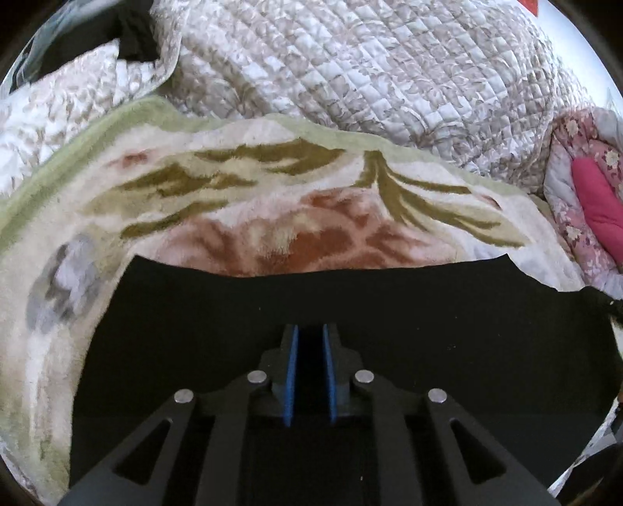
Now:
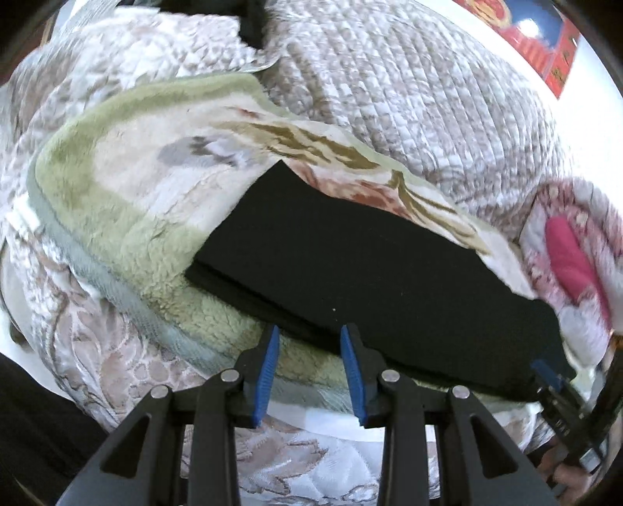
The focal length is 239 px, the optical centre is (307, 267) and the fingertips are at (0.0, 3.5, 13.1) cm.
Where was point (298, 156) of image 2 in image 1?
[187, 210]
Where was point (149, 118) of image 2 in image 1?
[12, 251]
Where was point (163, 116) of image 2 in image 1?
[29, 233]
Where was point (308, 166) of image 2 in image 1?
[207, 219]
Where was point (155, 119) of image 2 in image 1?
[21, 246]
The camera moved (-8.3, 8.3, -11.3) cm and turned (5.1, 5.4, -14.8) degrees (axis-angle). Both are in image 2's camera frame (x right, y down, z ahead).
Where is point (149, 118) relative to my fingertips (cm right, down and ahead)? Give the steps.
In image 1: (12, 251)
Lens distortion: too large to triangulate
Depth ≈ 17.1 cm
Right of the camera ≈ -16.5 cm
Down from the camera ≈ -15.5 cm
Offset = (right, down, depth) − fingertips = (-16.5, -15.5, 17.1) − (0.0, 3.5, 13.1) = (-16.5, -19.0, 4.0) cm
Between the fingers? no
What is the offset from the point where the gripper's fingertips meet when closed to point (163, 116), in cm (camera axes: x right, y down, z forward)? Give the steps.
In image 1: (29, 233)
Lens distortion: too large to triangulate
Depth ≈ 18.9 cm
Right of the camera ≈ -16.0 cm
Down from the camera ≈ -16.8 cm
Offset = (right, down, depth) − fingertips = (-16.0, -16.8, 18.9) − (0.0, 3.5, 13.1) = (-16.0, -20.3, 5.8) cm
Between the fingers? no
